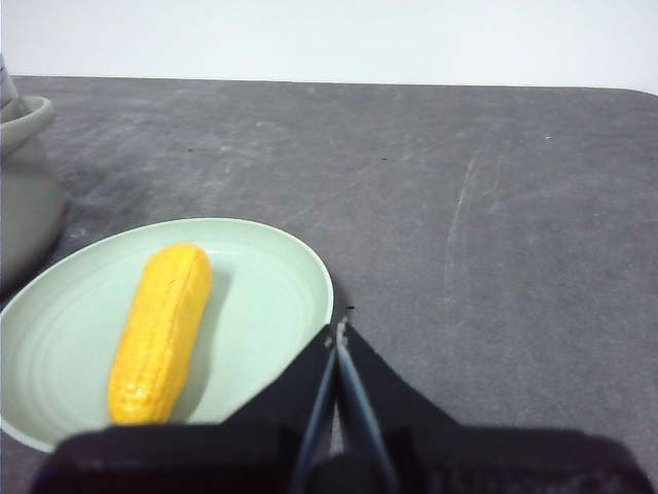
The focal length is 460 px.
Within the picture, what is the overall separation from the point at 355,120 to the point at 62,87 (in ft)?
1.666

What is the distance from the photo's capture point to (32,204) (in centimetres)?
32.0

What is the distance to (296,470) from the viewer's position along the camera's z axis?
0.072 m

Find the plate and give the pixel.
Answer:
(279, 279)

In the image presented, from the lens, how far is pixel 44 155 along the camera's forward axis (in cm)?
34.6

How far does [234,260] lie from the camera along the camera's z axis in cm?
35.3

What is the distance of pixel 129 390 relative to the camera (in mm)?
223

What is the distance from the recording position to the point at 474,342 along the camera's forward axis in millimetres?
289

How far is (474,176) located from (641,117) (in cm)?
29.6

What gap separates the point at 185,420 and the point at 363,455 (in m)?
0.183

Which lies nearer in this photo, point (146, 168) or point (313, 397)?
point (313, 397)

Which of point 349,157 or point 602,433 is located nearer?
point 602,433

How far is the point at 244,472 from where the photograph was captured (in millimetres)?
52

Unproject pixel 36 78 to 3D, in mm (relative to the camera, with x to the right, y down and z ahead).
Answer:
(-530, -294, 818)

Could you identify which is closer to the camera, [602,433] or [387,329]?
[602,433]

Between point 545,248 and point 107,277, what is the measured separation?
332 mm

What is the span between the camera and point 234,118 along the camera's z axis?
62.8 centimetres

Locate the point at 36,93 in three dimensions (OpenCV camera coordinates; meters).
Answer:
(-0.481, -0.244, 0.744)
